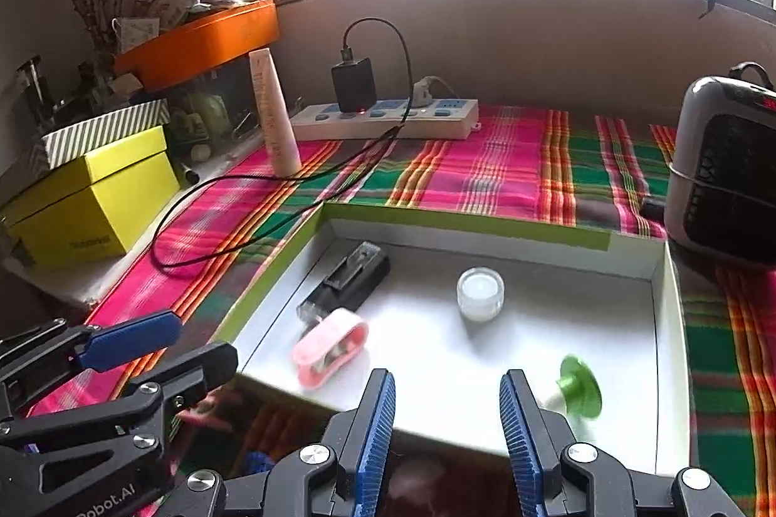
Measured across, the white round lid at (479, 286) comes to 1 inch.
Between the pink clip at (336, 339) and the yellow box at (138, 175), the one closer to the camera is the pink clip.
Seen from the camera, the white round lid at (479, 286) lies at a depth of 9 inches.
